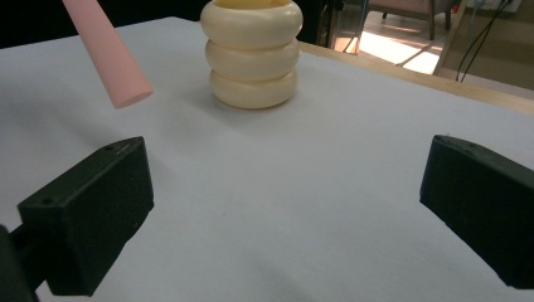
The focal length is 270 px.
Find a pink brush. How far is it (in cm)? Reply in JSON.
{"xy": [129, 87], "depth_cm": 19.1}
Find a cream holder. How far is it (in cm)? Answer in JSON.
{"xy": [252, 49], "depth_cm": 26.1}
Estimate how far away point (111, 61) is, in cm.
19.4
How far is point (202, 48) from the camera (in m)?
0.463
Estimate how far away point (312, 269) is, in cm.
15.7
